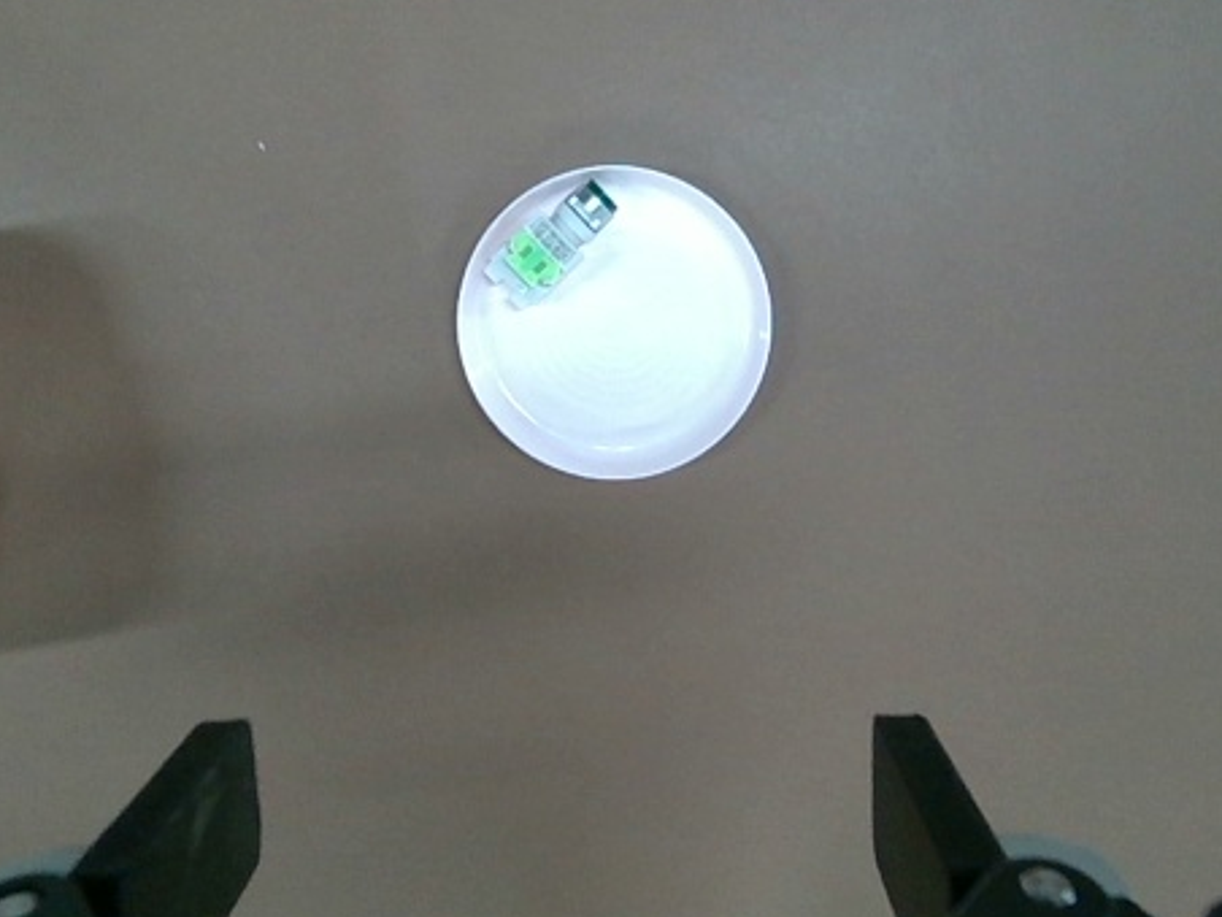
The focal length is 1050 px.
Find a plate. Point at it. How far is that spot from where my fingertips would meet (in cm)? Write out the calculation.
Where the fingertips would meet: at (565, 734), depth: about 16.4 cm
Plate: at (617, 377), depth: about 63.2 cm
Forward = object depth - fingertip depth = 63.2 - 16.4 = 46.8 cm
Right of the fingertips: about 0.1 cm
Down from the fingertips: about -4.5 cm
Distance = sqrt(forward^2 + right^2 + down^2) = sqrt(46.8^2 + 0.1^2 + (-4.5)^2) = 47.0 cm
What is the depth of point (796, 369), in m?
0.632
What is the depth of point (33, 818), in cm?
67.1
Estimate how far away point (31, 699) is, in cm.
66.3
